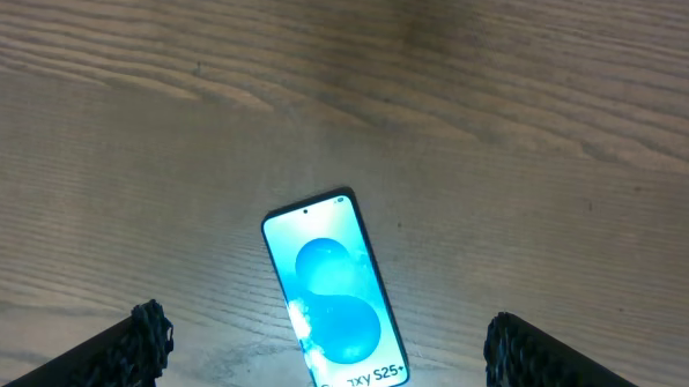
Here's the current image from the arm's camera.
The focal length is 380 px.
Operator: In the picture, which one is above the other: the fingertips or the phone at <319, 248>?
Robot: The phone at <319, 248>.
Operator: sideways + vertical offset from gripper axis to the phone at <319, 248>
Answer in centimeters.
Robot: Left: 0.5 centimeters and down: 8.8 centimeters.
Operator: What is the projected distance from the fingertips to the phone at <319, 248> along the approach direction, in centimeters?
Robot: About 17.4 centimeters.
